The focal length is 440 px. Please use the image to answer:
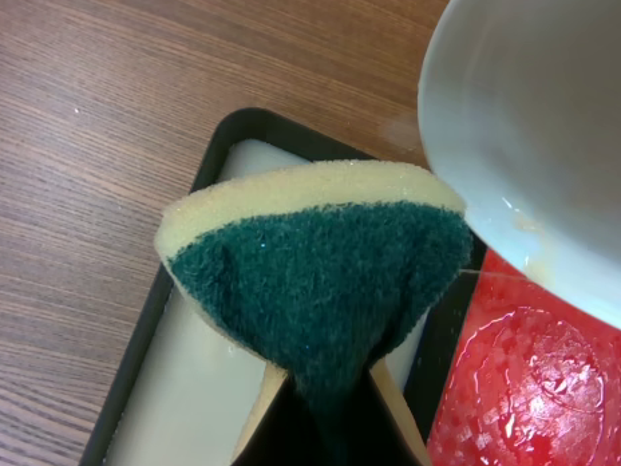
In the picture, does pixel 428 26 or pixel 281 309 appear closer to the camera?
pixel 281 309

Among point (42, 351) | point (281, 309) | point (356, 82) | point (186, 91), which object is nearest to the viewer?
point (281, 309)

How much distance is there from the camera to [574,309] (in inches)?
12.95

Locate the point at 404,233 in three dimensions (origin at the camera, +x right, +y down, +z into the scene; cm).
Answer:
(1.7, 0.0, 7.7)

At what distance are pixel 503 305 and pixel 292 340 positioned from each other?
0.286m

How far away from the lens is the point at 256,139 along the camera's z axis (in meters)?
0.292

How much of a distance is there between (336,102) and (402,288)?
0.253 m

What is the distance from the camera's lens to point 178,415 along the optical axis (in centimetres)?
27.3

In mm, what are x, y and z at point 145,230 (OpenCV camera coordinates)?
(-104, -1, 280)

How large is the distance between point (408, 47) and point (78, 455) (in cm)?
35.3

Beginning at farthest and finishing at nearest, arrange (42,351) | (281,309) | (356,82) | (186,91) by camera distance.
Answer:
(356,82), (186,91), (42,351), (281,309)

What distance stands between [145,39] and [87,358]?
8.12 inches

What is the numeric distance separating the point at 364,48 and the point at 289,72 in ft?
0.198

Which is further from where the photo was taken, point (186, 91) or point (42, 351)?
point (186, 91)

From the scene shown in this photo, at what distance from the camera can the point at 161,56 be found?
0.291m

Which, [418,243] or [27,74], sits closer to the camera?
[418,243]

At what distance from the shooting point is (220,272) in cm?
7.6

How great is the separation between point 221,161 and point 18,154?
122 millimetres

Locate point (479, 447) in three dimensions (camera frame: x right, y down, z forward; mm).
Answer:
(123, 156, 307)

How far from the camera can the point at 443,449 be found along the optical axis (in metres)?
0.302

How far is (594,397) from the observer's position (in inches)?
12.89

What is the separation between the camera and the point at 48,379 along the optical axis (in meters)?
0.264

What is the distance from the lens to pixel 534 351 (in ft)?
1.053
